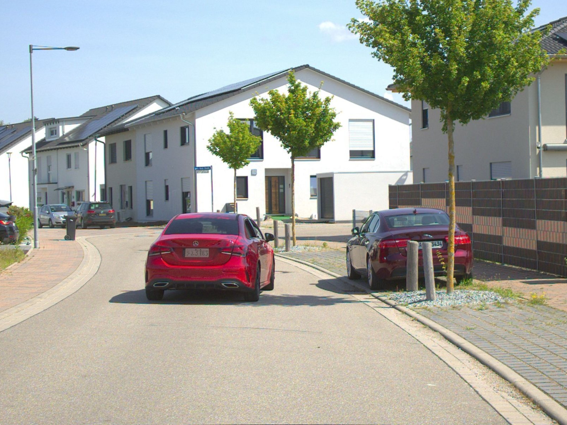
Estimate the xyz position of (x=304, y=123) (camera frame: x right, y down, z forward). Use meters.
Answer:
(0.65, -2.70, 37.05)

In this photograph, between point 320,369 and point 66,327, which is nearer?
point 320,369

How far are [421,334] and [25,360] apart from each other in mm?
5035

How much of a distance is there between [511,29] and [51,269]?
1325cm

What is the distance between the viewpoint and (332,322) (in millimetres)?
16166

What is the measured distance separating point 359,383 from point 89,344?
152 inches

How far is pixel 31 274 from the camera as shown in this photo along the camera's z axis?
25443 millimetres

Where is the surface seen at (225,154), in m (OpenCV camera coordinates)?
(-3.06, -3.04, 64.64)

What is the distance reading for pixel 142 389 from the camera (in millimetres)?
10036

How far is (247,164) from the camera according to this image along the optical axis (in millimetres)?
57260

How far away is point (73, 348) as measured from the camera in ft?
42.0

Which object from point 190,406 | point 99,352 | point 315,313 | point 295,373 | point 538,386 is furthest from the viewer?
point 315,313

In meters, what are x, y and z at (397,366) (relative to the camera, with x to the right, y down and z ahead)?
(1.10, 1.47, 11.65)

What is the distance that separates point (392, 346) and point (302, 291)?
856 centimetres

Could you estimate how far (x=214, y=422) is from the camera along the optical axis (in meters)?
8.54

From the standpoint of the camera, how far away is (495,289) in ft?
67.2

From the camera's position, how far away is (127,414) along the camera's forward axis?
8.87m

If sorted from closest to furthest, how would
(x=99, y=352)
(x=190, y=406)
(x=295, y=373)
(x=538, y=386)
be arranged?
(x=190, y=406)
(x=538, y=386)
(x=295, y=373)
(x=99, y=352)

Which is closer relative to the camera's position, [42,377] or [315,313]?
[42,377]

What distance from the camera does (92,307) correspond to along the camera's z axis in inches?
713

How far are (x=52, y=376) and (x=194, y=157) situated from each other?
55917mm

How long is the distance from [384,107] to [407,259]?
48000mm

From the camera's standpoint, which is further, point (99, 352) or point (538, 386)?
point (99, 352)
